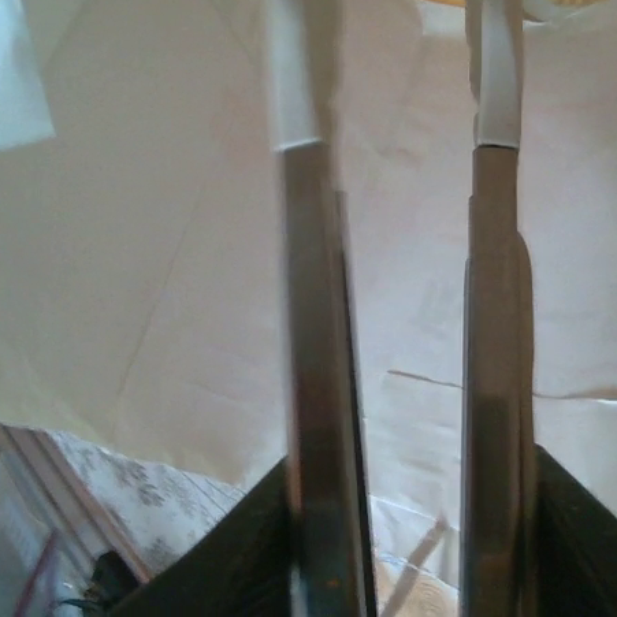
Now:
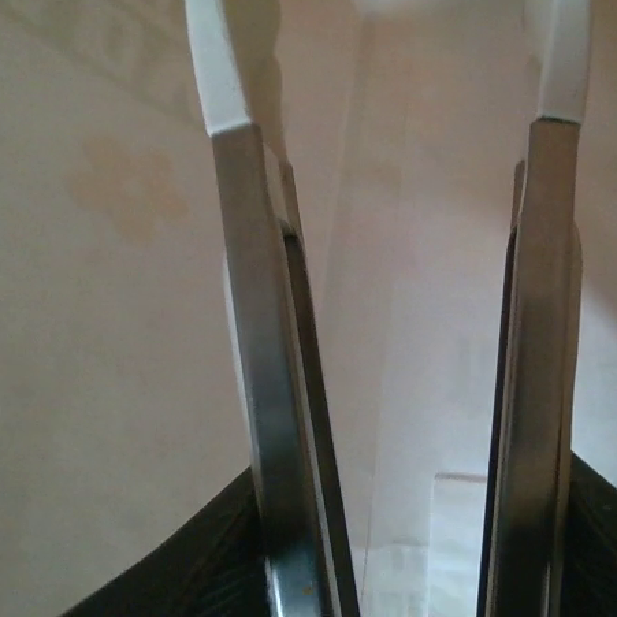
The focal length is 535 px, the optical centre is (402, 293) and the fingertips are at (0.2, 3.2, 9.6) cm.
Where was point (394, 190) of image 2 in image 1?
[417, 168]
